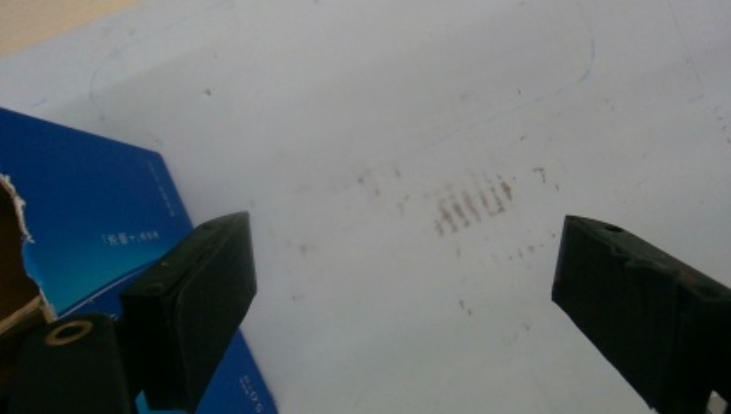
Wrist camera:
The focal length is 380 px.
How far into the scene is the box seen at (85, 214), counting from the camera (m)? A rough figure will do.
0.20
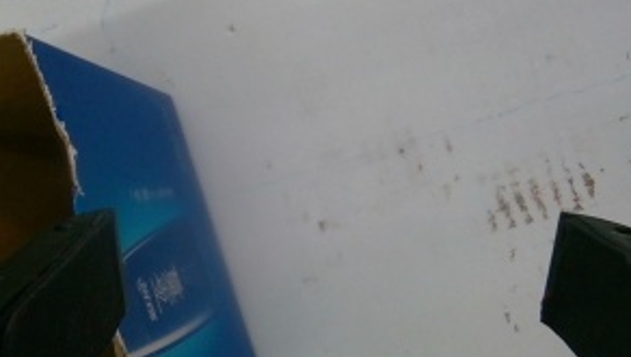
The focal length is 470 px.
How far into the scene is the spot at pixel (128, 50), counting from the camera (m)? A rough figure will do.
0.35
